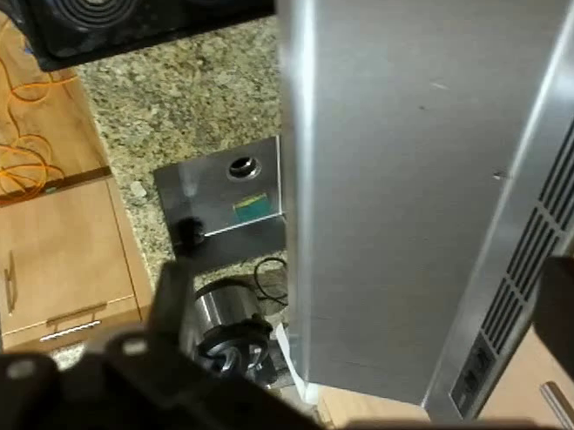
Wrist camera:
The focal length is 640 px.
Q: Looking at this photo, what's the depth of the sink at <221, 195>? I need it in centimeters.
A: 217.8 centimeters
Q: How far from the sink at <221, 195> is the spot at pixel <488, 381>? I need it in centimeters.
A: 154.3 centimeters
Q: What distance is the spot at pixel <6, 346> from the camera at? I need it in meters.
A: 2.363 meters
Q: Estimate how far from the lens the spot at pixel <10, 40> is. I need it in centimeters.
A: 245.4 centimeters
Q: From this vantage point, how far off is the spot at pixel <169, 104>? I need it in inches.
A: 63.3 inches
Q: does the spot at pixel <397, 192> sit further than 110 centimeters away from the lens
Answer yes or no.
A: no
